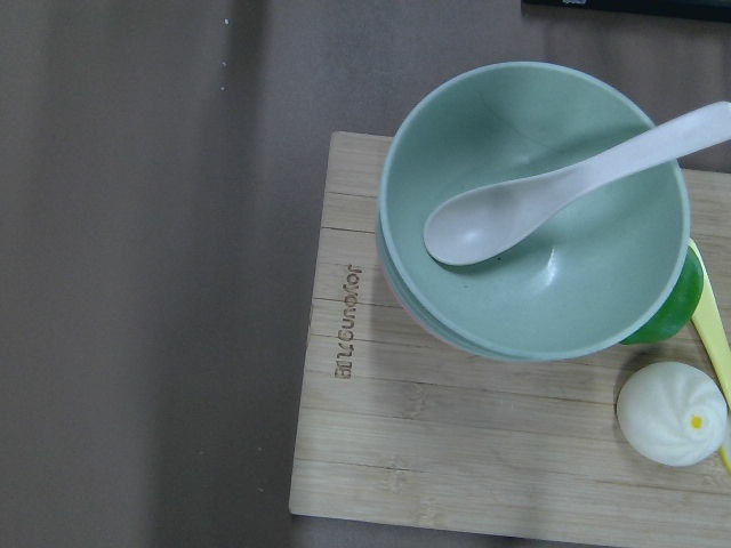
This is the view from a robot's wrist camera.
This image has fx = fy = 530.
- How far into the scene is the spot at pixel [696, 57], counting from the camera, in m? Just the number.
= 0.358
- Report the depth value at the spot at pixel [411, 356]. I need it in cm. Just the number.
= 32.6
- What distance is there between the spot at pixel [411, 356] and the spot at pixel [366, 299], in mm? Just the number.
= 45
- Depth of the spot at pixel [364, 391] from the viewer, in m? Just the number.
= 0.324
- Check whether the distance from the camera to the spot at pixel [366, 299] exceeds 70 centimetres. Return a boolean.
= False
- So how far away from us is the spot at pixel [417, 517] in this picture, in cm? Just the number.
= 31.9
